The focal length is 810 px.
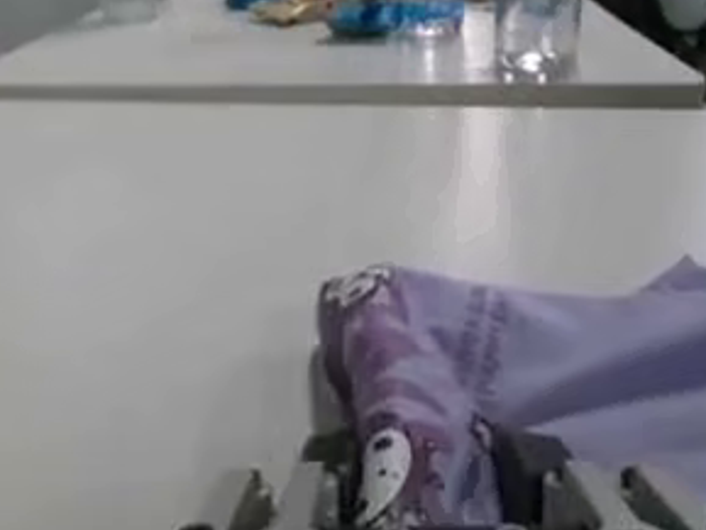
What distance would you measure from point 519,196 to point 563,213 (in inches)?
1.12

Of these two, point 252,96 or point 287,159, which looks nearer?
point 287,159

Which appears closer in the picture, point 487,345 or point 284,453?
point 284,453

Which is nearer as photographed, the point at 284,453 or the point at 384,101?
the point at 284,453

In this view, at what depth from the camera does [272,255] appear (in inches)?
13.98

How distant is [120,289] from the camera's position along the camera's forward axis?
1.085 feet

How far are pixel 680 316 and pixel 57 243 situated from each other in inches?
10.49

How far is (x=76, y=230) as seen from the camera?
0.38m

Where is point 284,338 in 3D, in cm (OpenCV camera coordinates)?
(-2.5, 2.7, 29.5)

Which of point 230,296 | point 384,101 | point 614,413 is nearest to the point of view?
point 614,413

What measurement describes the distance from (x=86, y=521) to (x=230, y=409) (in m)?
0.06

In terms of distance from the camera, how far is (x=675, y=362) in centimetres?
27.1

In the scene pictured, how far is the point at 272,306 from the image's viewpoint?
0.32 metres

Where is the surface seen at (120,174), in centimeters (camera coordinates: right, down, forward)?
(-12.7, -5.0, 44.7)

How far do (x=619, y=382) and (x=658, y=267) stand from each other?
3.43 inches

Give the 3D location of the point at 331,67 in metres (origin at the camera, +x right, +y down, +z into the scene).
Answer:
(-0.017, -0.162, 0.663)

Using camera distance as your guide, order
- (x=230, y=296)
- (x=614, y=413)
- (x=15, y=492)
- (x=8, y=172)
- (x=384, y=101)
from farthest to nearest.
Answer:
1. (x=384, y=101)
2. (x=8, y=172)
3. (x=230, y=296)
4. (x=614, y=413)
5. (x=15, y=492)

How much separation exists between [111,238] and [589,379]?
22.4 cm

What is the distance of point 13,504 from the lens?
0.22 m

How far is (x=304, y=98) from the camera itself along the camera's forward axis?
24.20 inches

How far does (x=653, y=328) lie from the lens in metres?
0.28

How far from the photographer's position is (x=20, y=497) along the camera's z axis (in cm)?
22.6

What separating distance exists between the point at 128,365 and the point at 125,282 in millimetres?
64
